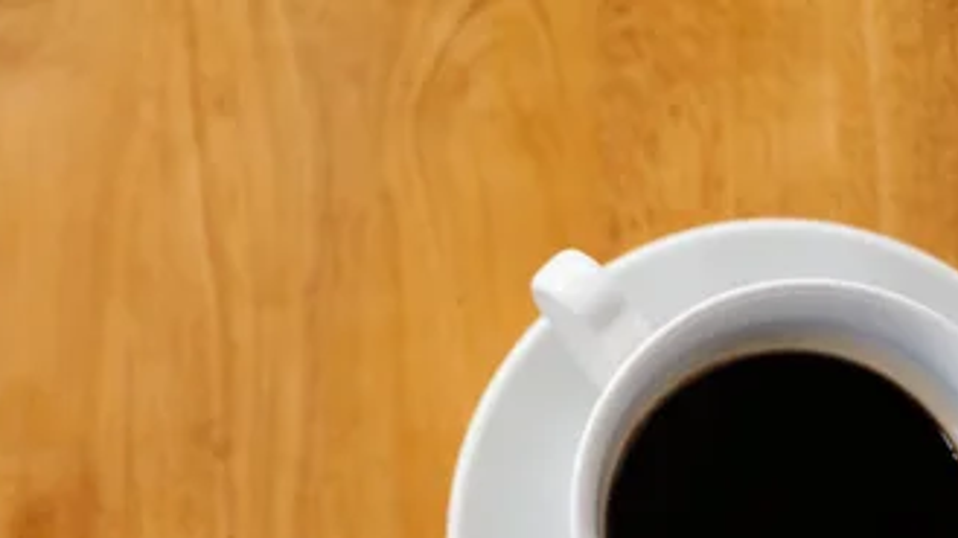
(1) what depth is the white coffee cup at
Measure in cm.
Solution: 56.1 cm.
(2) The black coffee — depth, in cm?
Solution: 57.8 cm.
(3) So how far away from us is the cup handle in this picture, in cm?
Solution: 55.8 cm.
